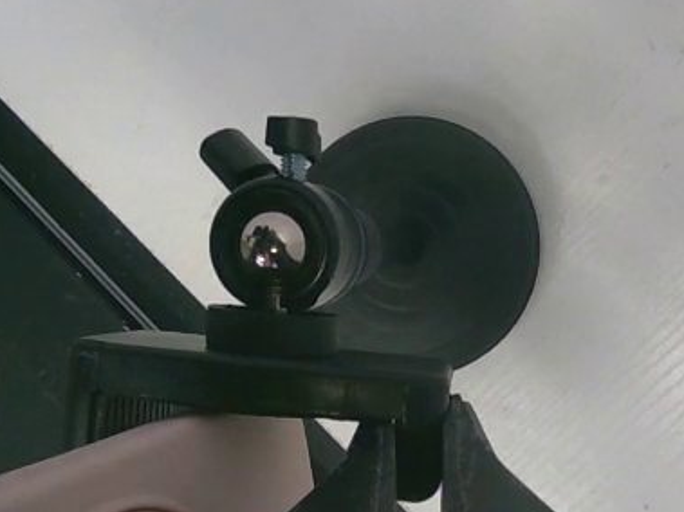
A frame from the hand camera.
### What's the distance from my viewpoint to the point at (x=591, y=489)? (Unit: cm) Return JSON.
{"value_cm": 29.1}

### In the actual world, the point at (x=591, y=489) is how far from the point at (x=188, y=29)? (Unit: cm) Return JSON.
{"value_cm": 29.0}

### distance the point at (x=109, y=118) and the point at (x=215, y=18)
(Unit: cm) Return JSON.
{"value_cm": 7.7}

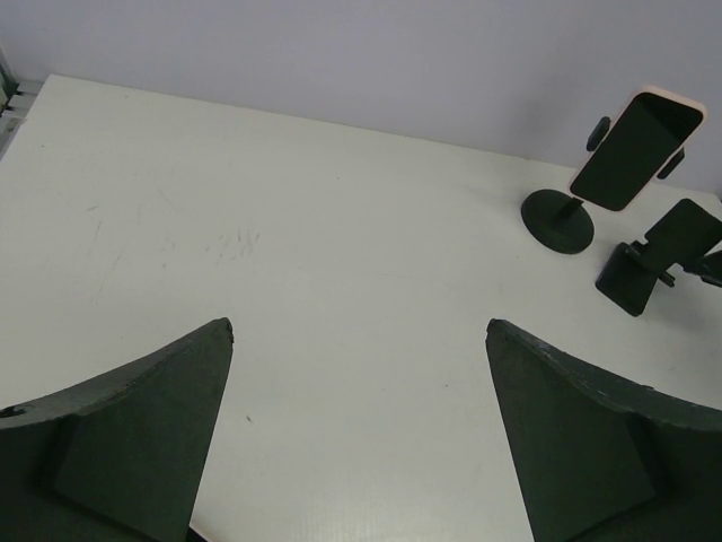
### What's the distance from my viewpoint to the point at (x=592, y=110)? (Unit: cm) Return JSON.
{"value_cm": 64.5}

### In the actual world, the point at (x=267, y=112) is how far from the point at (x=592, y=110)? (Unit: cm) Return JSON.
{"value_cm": 47.3}

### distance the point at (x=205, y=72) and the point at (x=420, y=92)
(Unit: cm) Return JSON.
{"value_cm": 28.7}

